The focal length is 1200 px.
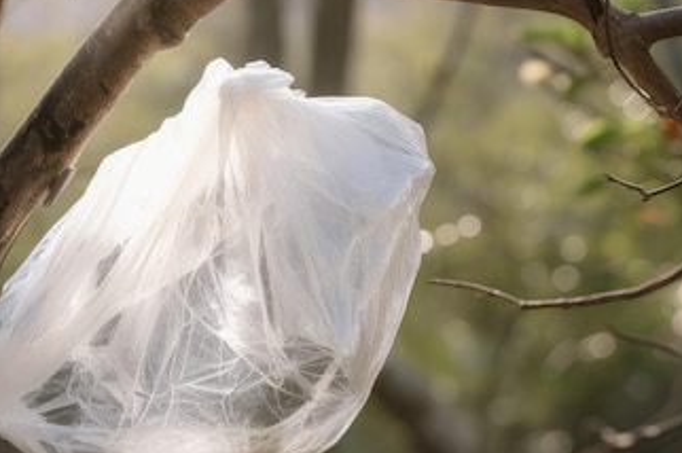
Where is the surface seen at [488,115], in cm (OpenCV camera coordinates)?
(71, -54, 587)

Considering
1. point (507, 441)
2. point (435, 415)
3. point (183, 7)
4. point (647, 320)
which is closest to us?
point (183, 7)

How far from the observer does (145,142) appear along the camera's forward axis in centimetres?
108

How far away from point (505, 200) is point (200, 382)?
3605 mm

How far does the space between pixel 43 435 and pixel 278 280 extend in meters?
0.23

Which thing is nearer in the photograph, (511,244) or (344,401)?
(344,401)

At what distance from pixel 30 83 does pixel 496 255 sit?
1.84m

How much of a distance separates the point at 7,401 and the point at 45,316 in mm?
77

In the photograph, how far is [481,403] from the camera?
4.23 meters

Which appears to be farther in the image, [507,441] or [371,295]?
[507,441]

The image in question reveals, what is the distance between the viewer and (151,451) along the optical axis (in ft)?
3.16

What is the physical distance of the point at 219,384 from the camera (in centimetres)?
98

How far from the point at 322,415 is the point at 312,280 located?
4.4 inches

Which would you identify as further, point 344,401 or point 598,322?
point 598,322

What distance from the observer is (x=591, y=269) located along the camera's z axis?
308 centimetres

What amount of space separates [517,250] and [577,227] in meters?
0.37

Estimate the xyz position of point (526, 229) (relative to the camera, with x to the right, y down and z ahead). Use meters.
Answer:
(0.64, 0.01, 4.25)

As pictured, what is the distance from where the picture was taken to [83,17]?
22.9 ft

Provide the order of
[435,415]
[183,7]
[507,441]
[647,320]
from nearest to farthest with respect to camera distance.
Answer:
[183,7], [435,415], [647,320], [507,441]

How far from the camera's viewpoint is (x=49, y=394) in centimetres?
99

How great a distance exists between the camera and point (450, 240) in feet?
7.17

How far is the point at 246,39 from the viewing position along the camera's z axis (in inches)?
163

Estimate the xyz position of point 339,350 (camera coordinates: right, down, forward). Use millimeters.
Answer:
(-1, 98, 950)
